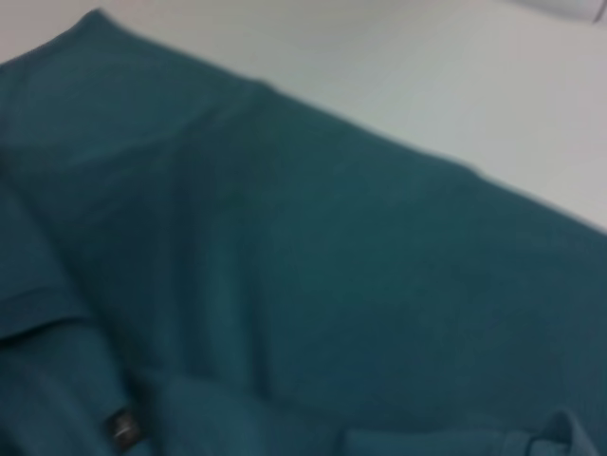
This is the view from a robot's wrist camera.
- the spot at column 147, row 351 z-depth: 0.311m
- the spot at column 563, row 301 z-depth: 0.378m
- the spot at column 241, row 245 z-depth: 0.375m
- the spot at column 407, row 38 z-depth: 0.652m
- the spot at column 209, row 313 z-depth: 0.333m
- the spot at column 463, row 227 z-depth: 0.419m
